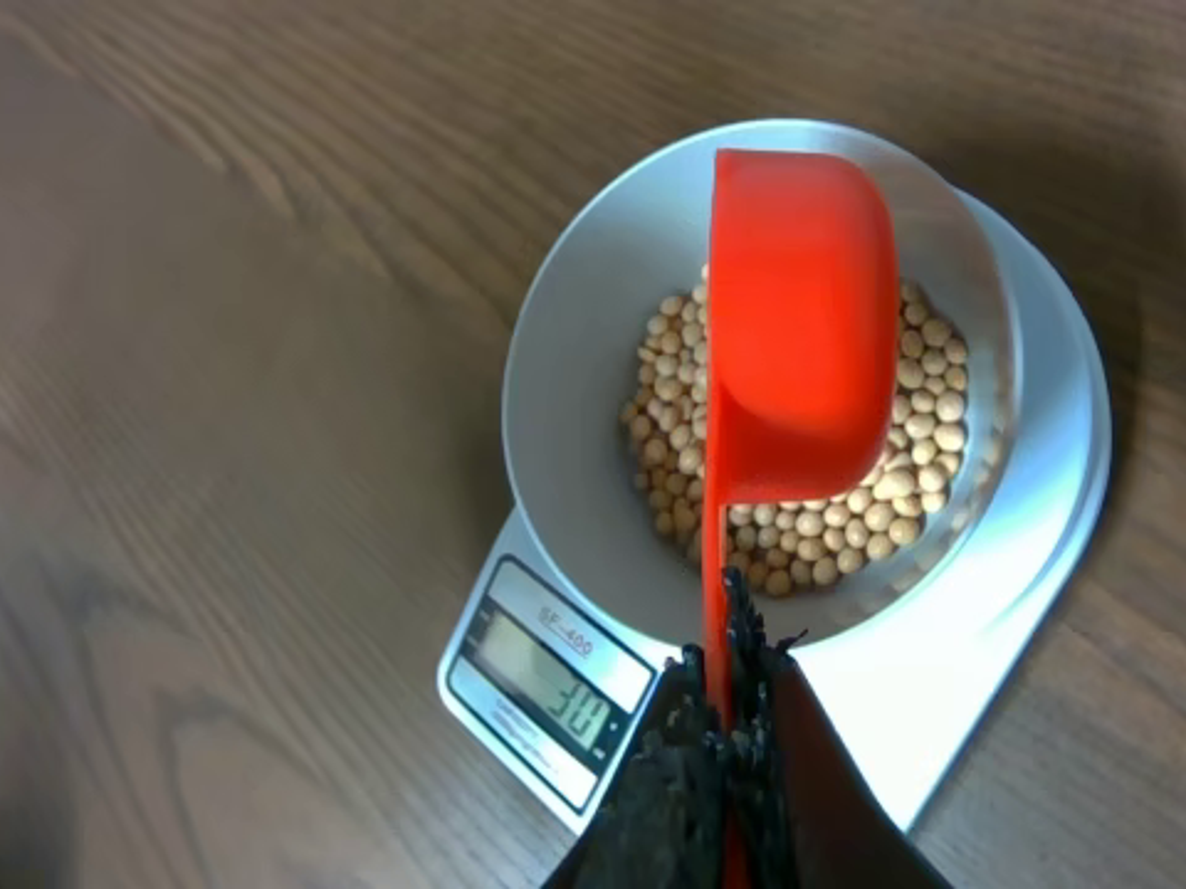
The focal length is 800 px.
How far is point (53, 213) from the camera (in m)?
0.44
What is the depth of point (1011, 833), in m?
0.21
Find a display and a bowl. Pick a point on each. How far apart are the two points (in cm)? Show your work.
Display: pixel (515, 655), depth: about 26.2 cm
Bowl: pixel (626, 258), depth: about 20.8 cm
Gap in the image plane: about 12.5 cm
Depth gap = 26.2 - 20.8 = 5.4 cm
Straight-line distance = sqrt(gap in the image plane^2 + depth gap^2) = sqrt(12.5^2 + 5.4^2) = 13.6 cm
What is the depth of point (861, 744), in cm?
21.0
